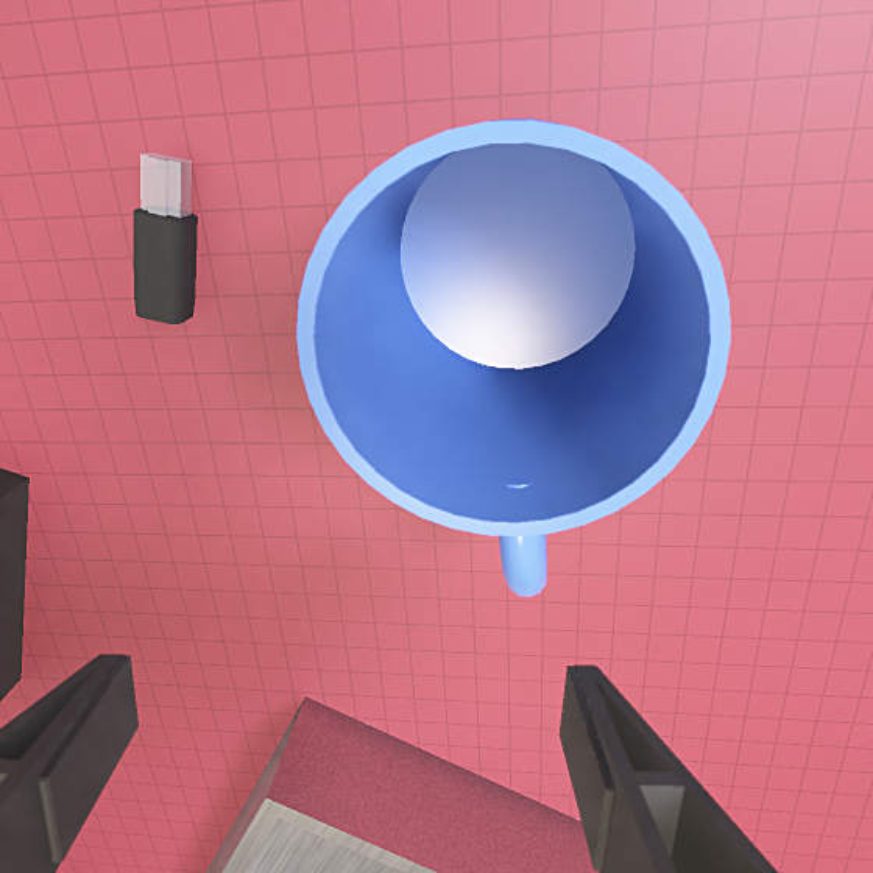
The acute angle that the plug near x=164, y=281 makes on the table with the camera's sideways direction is 79 deg.
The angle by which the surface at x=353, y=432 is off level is 89 deg.
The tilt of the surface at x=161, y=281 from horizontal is 1 deg.
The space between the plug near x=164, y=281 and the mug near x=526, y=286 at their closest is 5.8 centimeters.
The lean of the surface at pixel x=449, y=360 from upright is 0 deg.
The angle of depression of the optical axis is 64 deg.
